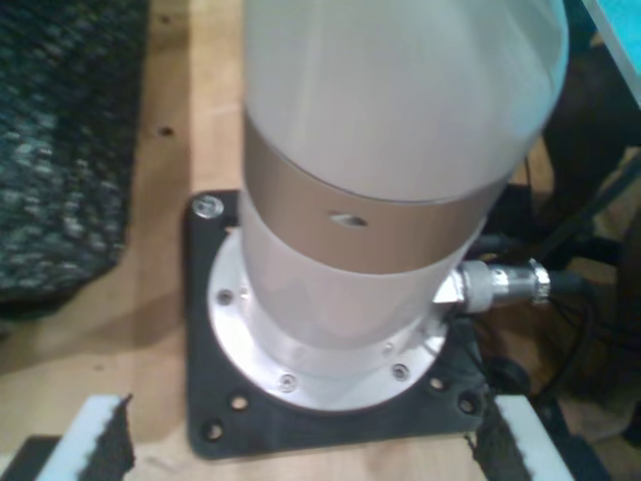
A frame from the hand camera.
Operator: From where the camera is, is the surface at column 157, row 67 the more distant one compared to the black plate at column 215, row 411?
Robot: Yes
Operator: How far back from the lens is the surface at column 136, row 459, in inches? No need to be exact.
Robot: 11 in
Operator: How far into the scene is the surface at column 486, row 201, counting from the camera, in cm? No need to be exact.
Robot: 18 cm
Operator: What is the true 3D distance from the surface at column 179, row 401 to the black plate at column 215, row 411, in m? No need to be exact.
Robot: 0.02 m
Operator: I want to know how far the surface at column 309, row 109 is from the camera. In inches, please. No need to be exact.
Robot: 6 in
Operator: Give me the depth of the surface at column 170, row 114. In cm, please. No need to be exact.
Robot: 38 cm
